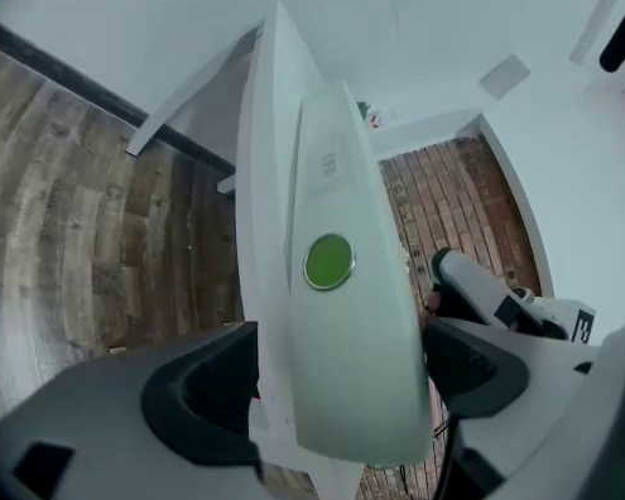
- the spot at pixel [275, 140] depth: 12.4 centimetres
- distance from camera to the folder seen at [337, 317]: 9.9 centimetres
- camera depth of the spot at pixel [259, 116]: 13.5 centimetres
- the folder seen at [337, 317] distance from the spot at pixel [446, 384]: 6.7 centimetres
